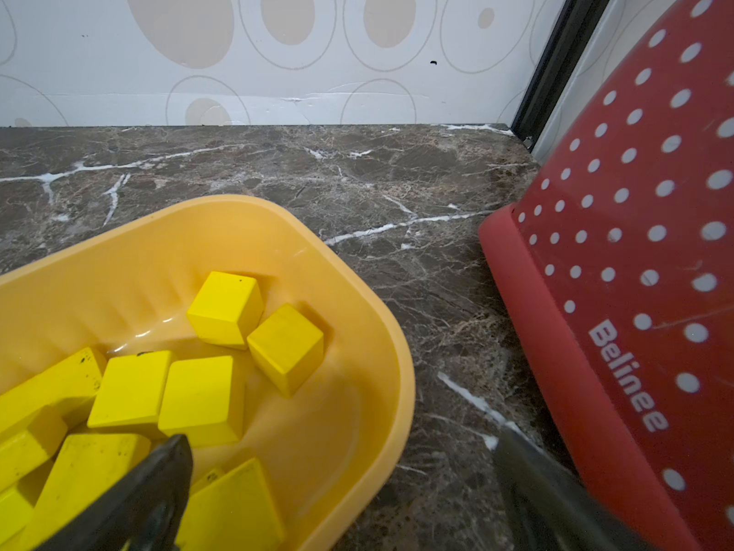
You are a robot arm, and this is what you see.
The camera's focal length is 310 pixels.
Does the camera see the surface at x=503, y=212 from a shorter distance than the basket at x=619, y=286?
no
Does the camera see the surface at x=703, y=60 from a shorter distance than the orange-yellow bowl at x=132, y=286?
yes
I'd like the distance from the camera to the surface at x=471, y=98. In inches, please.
16.8 inches
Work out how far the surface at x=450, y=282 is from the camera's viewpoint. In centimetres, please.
23.9 centimetres
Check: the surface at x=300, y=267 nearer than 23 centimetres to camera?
yes
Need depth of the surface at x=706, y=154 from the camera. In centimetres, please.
12.4 centimetres
